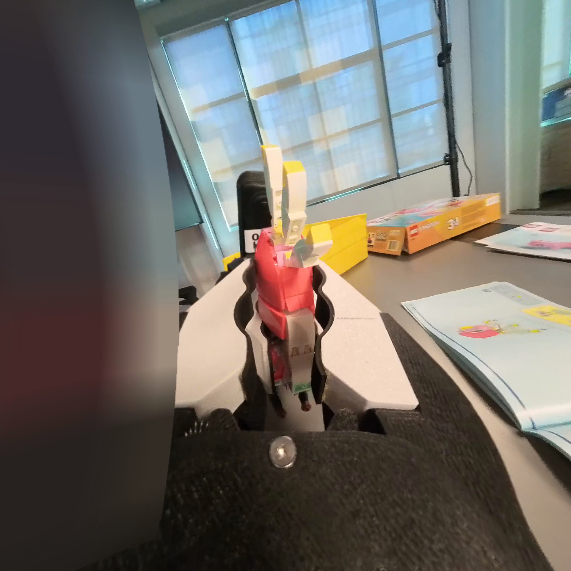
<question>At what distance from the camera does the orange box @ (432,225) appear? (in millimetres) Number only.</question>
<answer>502</answer>
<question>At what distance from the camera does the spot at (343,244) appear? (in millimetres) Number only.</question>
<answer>509</answer>
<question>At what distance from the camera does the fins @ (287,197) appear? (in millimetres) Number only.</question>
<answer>100</answer>
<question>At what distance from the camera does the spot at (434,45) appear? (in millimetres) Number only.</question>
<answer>2673</answer>
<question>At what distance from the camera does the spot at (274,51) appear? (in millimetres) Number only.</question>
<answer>2595</answer>
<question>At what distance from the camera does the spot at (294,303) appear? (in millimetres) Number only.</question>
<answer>130</answer>
